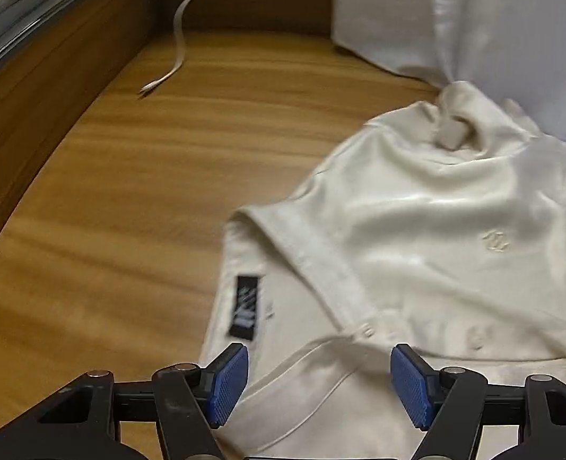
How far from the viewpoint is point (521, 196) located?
31.8 cm

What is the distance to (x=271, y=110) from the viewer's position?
41.9cm

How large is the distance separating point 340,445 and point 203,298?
0.469ft

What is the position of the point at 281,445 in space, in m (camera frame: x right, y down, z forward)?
(-0.003, 0.125, 0.208)

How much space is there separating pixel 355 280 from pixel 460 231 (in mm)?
108

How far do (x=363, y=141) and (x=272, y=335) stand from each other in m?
0.210

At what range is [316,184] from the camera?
0.332m

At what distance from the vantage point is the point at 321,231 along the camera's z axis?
1.000ft

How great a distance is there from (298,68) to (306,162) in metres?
0.172

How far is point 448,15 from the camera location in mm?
373

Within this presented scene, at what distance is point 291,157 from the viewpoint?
0.373 m

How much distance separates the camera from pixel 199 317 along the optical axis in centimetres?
27.9

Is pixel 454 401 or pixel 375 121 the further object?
pixel 375 121

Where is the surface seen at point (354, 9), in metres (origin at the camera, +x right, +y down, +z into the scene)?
(0.085, -0.281, 0.443)

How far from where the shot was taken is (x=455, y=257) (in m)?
0.300

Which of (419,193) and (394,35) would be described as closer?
(419,193)

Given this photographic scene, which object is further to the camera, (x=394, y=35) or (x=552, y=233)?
(x=394, y=35)

